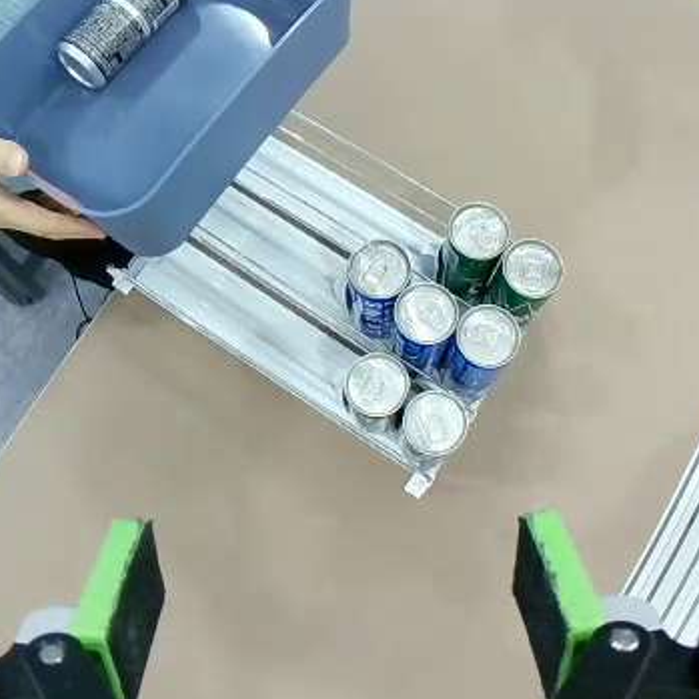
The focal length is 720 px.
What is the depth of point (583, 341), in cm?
70.2
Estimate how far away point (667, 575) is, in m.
0.751
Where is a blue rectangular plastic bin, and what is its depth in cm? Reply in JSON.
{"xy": [143, 153], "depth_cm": 52.8}
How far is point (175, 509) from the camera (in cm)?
66.8
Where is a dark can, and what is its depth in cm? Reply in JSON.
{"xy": [485, 343], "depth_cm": 55.8}
